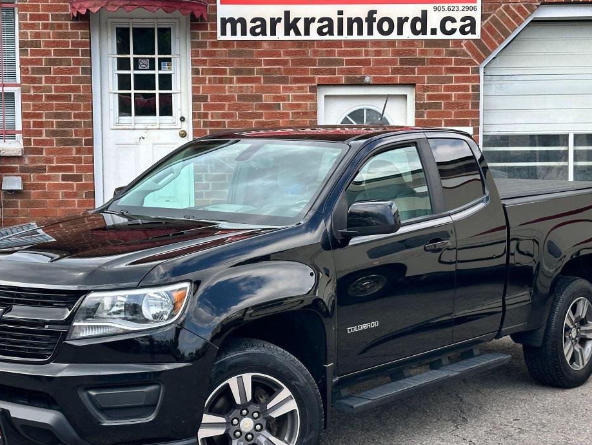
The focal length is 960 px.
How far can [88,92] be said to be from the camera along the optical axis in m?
9.49

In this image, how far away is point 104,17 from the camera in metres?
9.56

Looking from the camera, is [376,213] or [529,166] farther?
[529,166]

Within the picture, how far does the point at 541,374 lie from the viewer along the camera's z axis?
6.44 metres

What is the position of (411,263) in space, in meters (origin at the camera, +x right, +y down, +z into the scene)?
(0.62, 0.22, 5.15)

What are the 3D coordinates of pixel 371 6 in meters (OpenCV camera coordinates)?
(0.76, -2.16, 9.64)

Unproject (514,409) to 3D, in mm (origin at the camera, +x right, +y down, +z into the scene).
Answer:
(1378, 1181, 6039)

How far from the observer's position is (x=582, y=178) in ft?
33.7

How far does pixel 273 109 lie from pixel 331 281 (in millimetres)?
5238

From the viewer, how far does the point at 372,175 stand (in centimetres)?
522

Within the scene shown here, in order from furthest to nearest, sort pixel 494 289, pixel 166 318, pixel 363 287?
pixel 494 289 → pixel 363 287 → pixel 166 318

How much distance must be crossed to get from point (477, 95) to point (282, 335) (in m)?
5.80

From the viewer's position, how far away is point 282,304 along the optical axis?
14.4ft

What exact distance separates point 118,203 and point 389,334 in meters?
1.77

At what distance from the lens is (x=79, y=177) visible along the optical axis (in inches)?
375

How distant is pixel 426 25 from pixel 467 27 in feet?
1.38

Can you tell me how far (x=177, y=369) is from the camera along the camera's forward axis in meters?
3.98

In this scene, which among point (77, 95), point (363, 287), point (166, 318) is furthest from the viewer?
point (77, 95)

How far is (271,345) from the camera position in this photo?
442 centimetres

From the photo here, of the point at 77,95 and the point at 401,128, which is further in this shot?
the point at 77,95

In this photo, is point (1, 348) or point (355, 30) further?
point (355, 30)

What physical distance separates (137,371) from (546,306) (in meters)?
3.26

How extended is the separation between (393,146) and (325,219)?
0.88m
